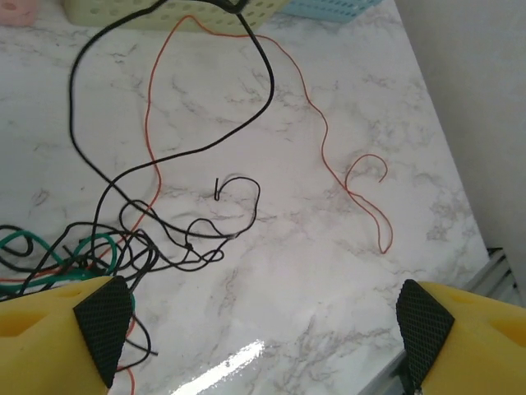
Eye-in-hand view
Sliding the camera sideways to centre the pale green basket near column 85, row 12, which way should it move, left or right?
left
Which way should the gripper drift, left or right, to steer clear of the pale green basket near column 85, row 12?
right
Say someone nudges the pink basket near column 22, row 16 straight toward the middle of the picture. Would it slide right or left?
right
